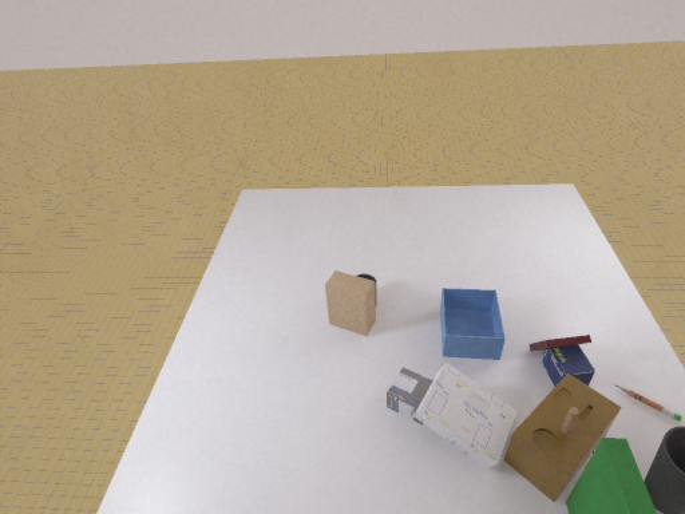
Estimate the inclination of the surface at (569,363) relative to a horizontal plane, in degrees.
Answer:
About 0 degrees
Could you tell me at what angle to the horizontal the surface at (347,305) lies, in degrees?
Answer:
About 90 degrees
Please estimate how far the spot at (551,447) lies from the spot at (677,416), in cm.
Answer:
About 24.8 centimeters
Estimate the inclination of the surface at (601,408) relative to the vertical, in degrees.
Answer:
About 90 degrees
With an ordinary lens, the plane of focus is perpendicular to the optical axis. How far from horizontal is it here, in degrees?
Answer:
About 51 degrees
